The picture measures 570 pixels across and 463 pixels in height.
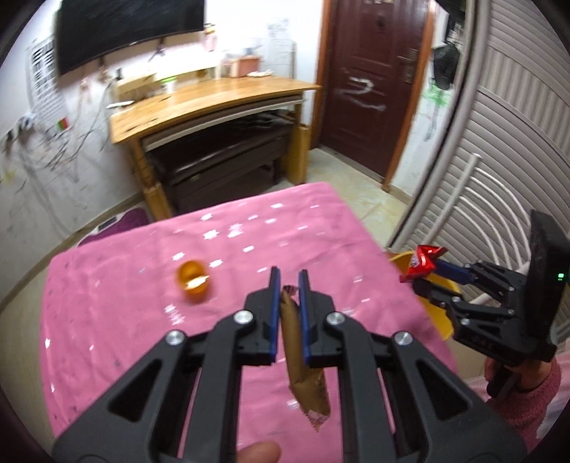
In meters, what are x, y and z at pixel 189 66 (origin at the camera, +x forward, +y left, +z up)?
(1.070, 0.659, 1.051)

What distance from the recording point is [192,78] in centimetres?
116.7

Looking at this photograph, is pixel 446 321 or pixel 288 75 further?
pixel 288 75

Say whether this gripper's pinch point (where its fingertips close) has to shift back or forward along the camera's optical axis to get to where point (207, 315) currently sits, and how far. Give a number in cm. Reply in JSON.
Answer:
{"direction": "forward", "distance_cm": 9.5}

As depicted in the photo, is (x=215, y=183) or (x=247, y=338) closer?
(x=247, y=338)

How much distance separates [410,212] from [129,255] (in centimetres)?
108.1

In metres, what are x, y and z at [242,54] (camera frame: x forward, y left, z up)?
(1.233, 0.342, 1.255)

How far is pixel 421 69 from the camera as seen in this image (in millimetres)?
949

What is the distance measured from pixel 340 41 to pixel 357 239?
180.2 centimetres

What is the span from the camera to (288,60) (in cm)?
158.1

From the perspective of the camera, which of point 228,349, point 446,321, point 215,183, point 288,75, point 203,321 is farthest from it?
point 288,75

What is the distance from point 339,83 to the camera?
1527mm

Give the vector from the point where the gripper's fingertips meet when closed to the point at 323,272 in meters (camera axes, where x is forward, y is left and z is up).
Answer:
(0.145, -0.045, -0.027)

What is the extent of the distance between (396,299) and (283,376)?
0.552 feet

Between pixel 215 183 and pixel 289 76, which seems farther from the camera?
pixel 289 76

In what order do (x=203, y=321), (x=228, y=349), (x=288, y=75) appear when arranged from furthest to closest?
(x=288, y=75)
(x=203, y=321)
(x=228, y=349)

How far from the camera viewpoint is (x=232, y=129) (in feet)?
3.890

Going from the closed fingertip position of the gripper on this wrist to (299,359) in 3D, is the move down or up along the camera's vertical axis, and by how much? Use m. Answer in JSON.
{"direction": "down", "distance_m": 0.029}

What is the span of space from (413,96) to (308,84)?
0.712 metres

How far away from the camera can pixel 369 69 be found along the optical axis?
1267mm

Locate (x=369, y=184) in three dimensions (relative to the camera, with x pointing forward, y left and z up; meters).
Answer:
(1.719, -0.670, 0.336)

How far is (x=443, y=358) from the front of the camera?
18.4 cm

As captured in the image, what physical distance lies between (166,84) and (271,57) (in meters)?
0.979

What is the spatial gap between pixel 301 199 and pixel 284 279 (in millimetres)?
152

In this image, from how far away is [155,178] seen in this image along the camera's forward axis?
2.860 feet

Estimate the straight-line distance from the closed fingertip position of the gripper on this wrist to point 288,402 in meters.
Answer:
0.145

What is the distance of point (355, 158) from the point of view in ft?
6.009
